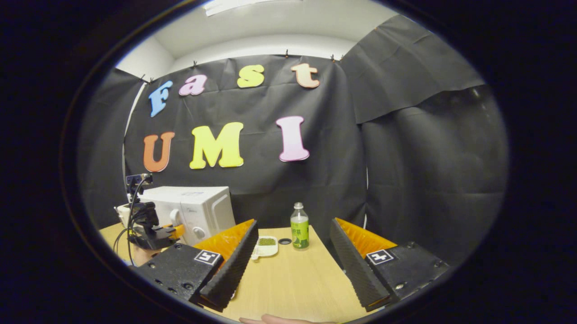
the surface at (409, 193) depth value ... 47.3 centimetres.
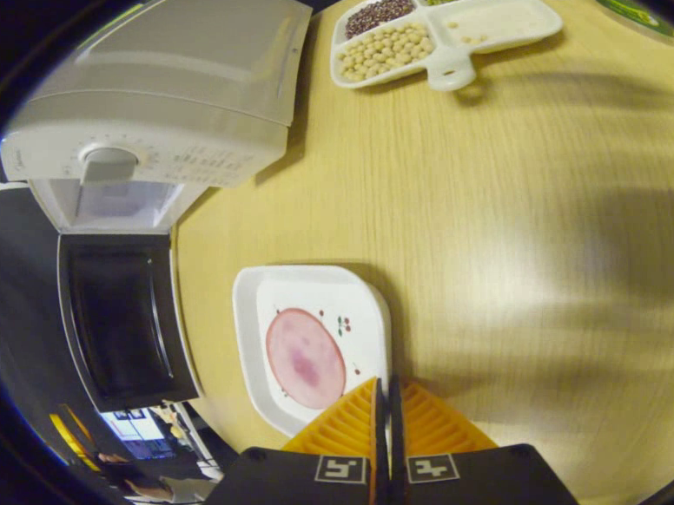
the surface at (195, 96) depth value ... 13.3 centimetres.
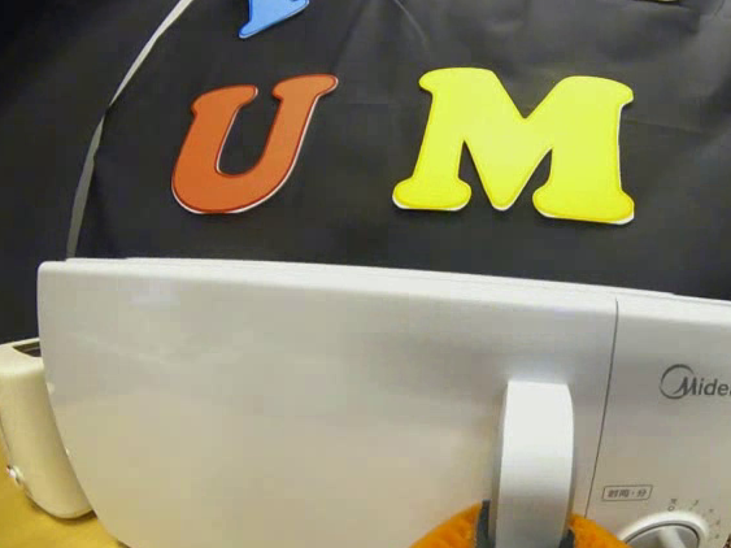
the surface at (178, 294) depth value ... 15.4 centimetres.
